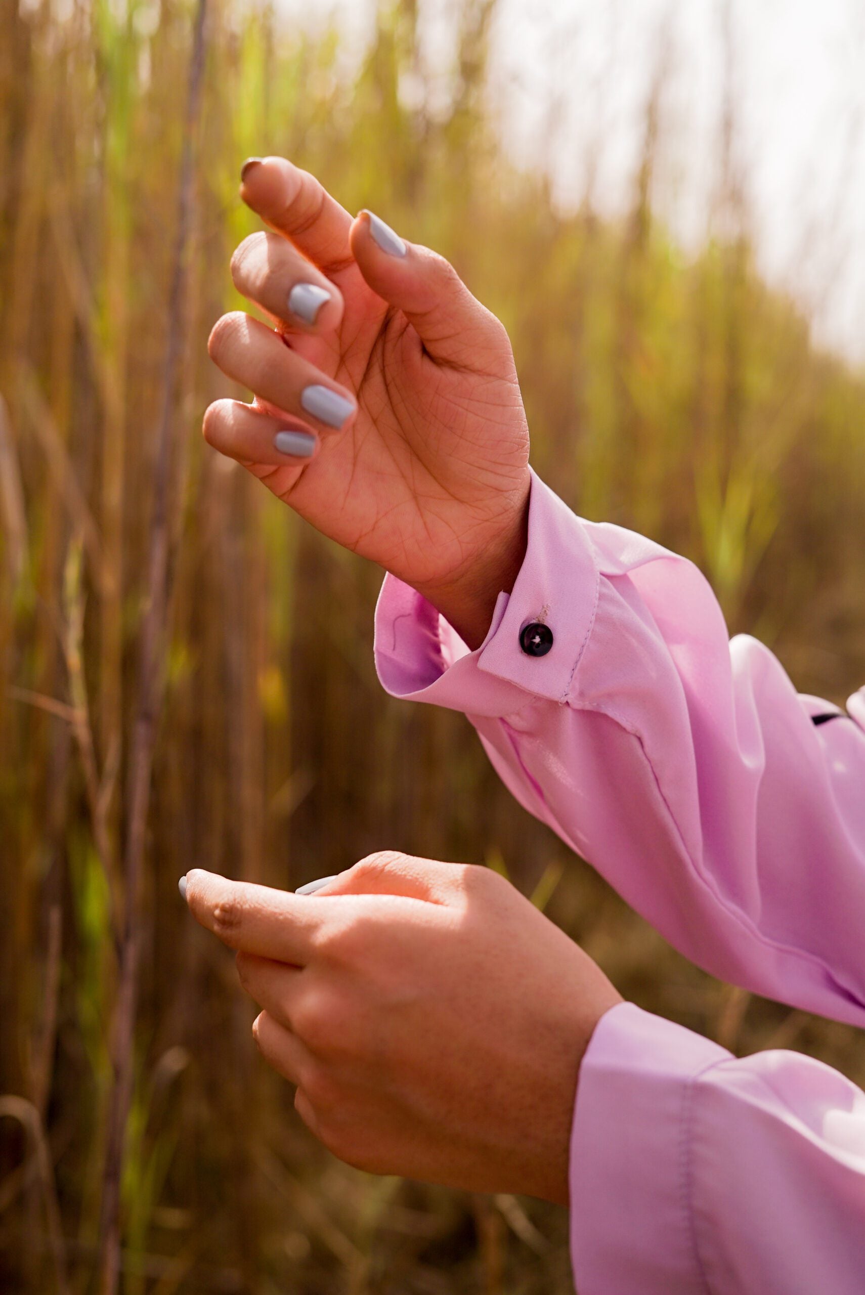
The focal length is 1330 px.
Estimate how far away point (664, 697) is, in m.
0.485
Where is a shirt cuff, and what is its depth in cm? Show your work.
Position in the image: (500, 654)
Opposite edges: (394, 696), (596, 561)
Span in the image = √((596 - 394)² + (696 - 561)²) = 243 px
Real span ≈ 8.8 cm
Depth = focal length · real span / span in the image = 1330 · 8.8 / 243 = 48.2 cm
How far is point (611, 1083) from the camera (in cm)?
37.7
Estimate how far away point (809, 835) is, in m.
0.521
